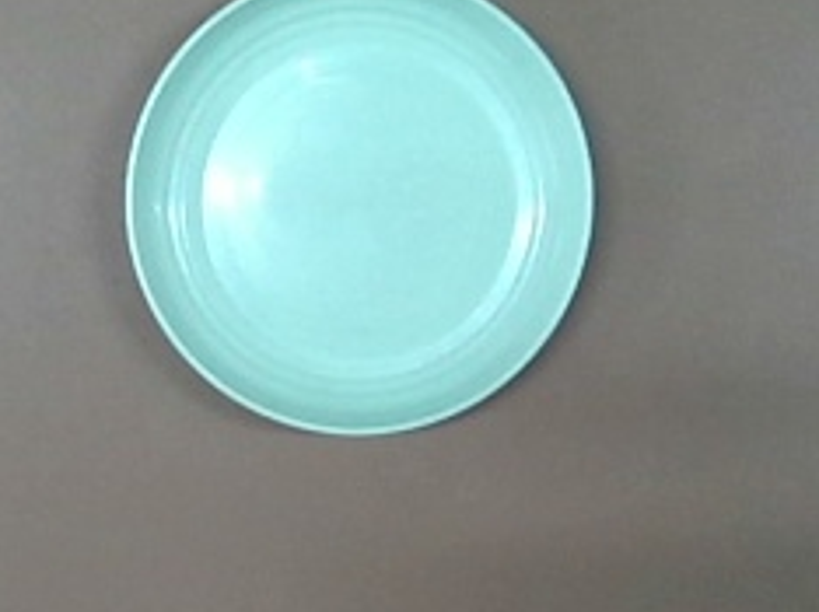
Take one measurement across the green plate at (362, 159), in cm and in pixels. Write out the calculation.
Actual size: about 19.9 cm
Opposite edges: (127, 199), (589, 199)
Apparent size = 589 - 127 = 462 px
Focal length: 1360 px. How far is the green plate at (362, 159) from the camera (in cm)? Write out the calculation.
Depth = focal length * actual size / apparent size = 1360 * 19.9 / 462 = 58.6 cm
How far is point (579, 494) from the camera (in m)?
0.62
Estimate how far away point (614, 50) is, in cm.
59.6
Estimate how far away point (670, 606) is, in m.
0.62
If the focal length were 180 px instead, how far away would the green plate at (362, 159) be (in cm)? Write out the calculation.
Depth = focal length * actual size / apparent size = 180 * 19.9 / 462 = 7.8 cm
